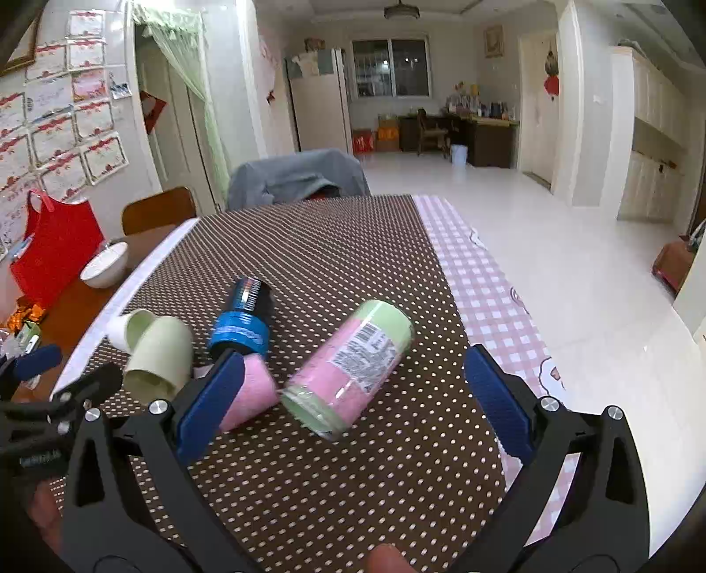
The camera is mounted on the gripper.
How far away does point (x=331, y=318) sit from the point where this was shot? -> 0.348 meters
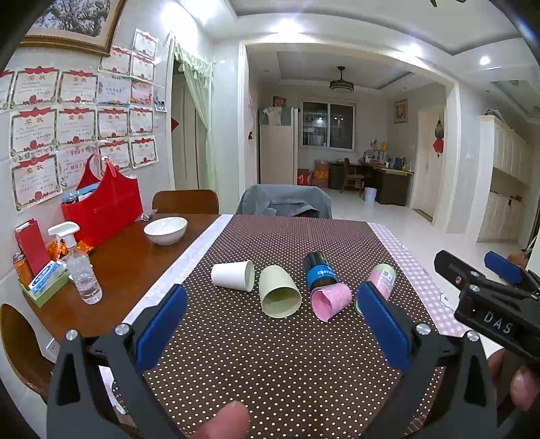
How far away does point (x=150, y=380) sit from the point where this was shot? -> 0.225 meters
